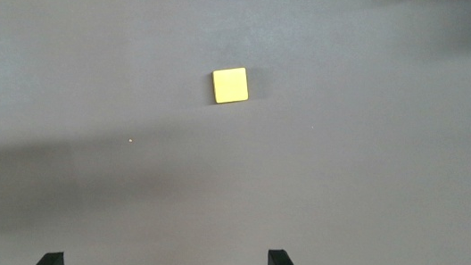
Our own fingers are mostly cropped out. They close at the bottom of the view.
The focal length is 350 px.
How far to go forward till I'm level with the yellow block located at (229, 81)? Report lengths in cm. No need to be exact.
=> 38 cm
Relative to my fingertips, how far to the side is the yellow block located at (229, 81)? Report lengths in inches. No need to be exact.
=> right: 3 in
